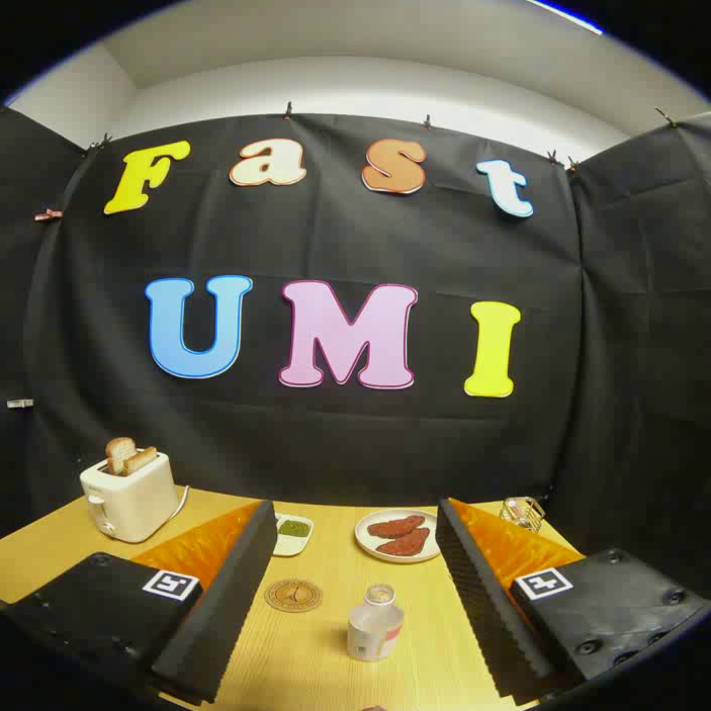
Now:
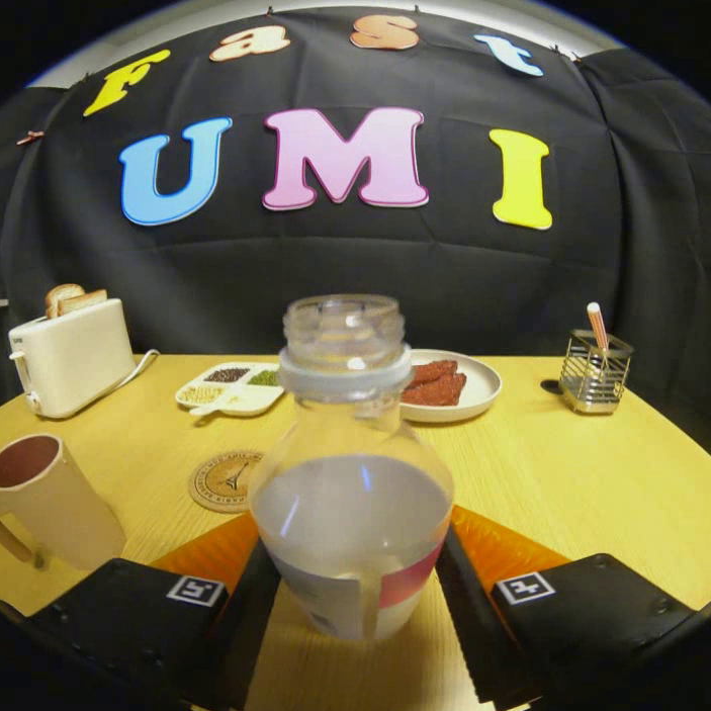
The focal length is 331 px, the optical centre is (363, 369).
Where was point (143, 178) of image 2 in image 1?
[170, 325]
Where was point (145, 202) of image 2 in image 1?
[173, 352]
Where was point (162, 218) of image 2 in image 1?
[190, 373]
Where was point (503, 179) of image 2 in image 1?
[476, 354]
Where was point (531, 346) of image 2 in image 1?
[484, 489]
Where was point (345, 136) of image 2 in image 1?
[350, 317]
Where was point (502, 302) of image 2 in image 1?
[463, 457]
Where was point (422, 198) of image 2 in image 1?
[408, 381]
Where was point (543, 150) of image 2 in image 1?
[515, 317]
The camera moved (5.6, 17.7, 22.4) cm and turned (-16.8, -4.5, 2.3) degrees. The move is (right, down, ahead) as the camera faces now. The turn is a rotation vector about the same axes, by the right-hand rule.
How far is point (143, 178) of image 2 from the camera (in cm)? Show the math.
In image 1: (170, 325)
Lens distortion: too large to triangulate
Depth ~ 52.1 cm
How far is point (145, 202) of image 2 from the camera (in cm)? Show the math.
In image 1: (173, 352)
Lens distortion: too large to triangulate
Depth ~ 54.6 cm
